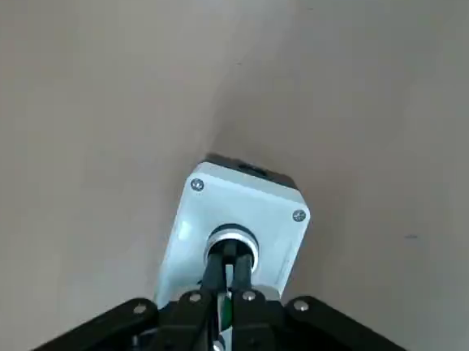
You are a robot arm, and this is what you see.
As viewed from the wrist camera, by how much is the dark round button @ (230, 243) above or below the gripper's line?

up by 11 mm

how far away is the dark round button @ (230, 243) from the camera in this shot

about 159 mm

